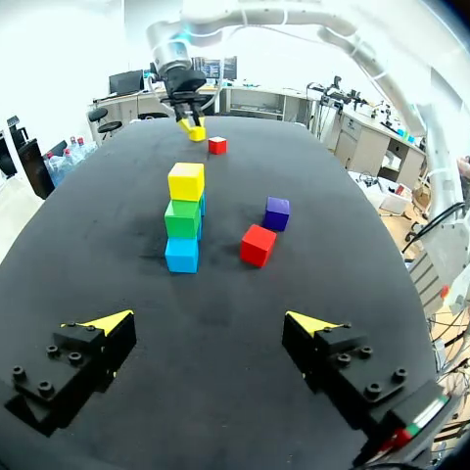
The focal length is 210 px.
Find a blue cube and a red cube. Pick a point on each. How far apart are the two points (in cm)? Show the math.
Blue cube: at (182, 250), depth ≈ 20.5 cm
Red cube: at (258, 240), depth ≈ 21.4 cm
Offset across the image ≈ 8.0 cm
Depth offset = 21.4 − 20.5 = 0.9 cm
Total distance = √(offset across the image² + depth offset²) = √(8.0² + 0.9²) = 8.1 cm
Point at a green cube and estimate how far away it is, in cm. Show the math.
Location: (182, 217)
Edge pixels: (182, 201), (182, 237)
Apparent span = 237 − 201 = 36 px
Physical span ≈ 3.7 cm
Distance = focal length × physical span ÷ apparent span = 210 × 3.7 ÷ 36 = 21.6 cm
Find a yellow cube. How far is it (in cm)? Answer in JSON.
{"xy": [186, 176], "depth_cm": 19.0}
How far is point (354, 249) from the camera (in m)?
0.241
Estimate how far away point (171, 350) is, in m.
0.164
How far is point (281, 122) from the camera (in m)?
0.657
